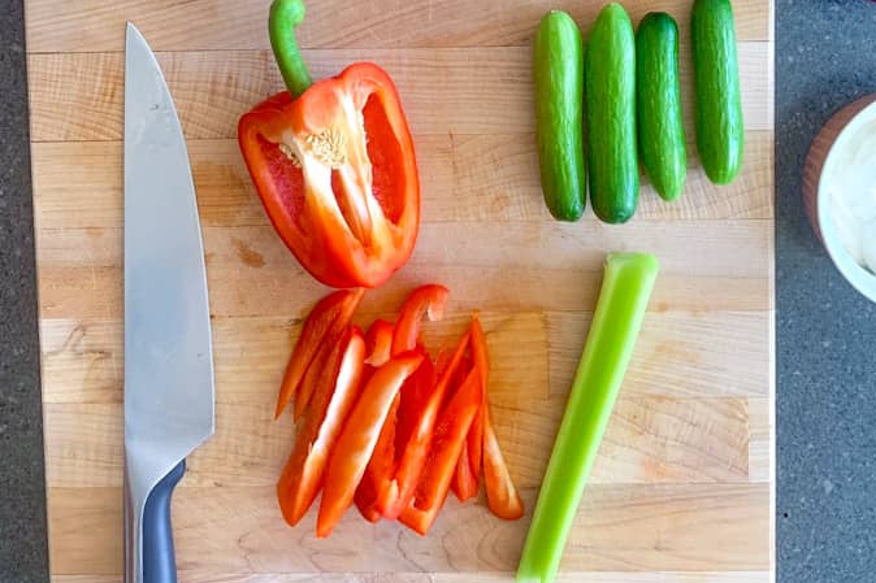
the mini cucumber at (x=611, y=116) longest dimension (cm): 10.1
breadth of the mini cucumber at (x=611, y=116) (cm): 2.2
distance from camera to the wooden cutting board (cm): 72.4
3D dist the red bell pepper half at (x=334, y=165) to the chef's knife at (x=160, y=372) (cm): 13.7
